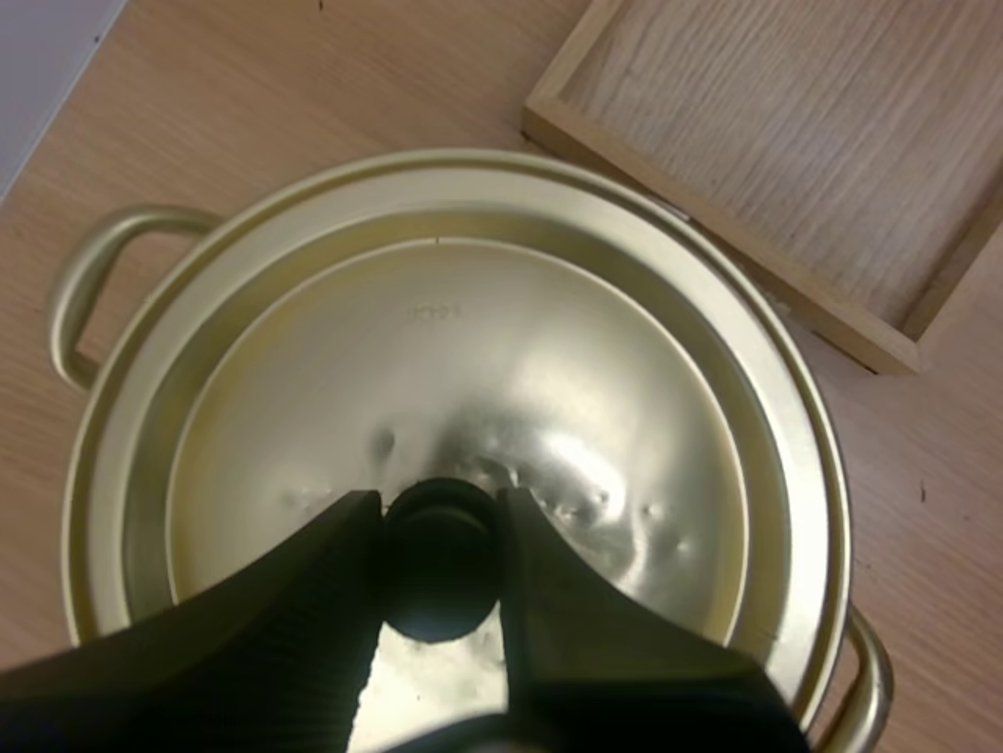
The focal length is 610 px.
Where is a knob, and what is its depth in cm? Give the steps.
Pixel: (436, 573)
Edge pixels: (435, 479), (435, 642)
Span in the image = 642 - 479 = 163 px
Actual span ≈ 3.1 cm
Distance = focal length · actual span / span in the image = 610 · 3.1 / 163 = 11.6 cm
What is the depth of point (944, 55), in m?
0.213
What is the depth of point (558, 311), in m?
0.142
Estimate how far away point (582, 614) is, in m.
0.069
